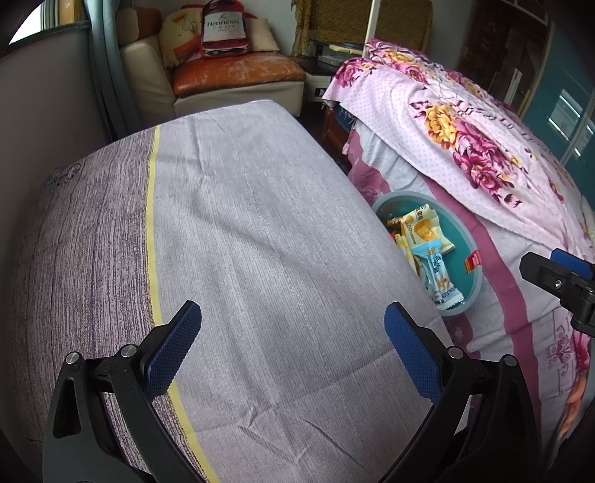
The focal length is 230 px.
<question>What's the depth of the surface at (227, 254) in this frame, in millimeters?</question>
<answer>218 millimeters</answer>
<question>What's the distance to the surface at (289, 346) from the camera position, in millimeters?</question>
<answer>175 millimeters</answer>
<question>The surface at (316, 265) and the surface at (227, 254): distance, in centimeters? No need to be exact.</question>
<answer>9 centimeters</answer>
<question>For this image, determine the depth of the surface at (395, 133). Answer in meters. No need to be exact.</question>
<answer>0.47 meters</answer>
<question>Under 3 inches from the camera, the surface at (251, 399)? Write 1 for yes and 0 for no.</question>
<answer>0</answer>
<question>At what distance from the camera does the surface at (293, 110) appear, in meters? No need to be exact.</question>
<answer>1.07 meters</answer>
